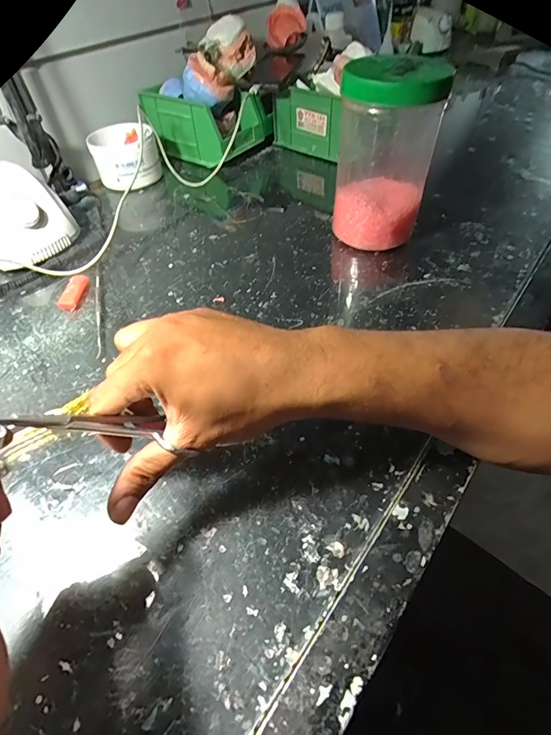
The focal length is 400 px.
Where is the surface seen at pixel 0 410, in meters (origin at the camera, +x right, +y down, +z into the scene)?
(-0.223, 0.035, 0.323)

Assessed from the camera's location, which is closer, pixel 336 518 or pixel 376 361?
pixel 376 361

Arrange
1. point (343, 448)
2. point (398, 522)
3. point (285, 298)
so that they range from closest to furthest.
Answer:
point (398, 522), point (343, 448), point (285, 298)

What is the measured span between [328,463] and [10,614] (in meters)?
0.208

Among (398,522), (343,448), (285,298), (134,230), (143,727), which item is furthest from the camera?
(134,230)

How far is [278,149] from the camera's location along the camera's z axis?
655 millimetres

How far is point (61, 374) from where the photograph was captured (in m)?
0.347

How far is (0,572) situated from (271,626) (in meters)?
0.168

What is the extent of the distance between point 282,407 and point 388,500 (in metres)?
0.106

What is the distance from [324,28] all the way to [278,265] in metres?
0.628

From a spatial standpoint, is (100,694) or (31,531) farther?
(31,531)

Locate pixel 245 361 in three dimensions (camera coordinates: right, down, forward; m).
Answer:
(-0.016, -0.003, 0.210)

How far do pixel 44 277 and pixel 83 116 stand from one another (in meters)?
0.310

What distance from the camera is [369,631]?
0.699 feet

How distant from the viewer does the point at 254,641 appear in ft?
0.697

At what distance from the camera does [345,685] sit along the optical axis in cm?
19.9

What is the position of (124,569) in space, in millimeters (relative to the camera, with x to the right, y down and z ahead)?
(-90, 121, 238)

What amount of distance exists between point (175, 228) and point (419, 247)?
0.295m

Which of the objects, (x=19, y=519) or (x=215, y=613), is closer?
(x=215, y=613)

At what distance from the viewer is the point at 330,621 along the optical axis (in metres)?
0.217

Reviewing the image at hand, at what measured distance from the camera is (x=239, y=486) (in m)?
0.270

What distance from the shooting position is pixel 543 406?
23.0cm

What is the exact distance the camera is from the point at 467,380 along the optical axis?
0.227 m
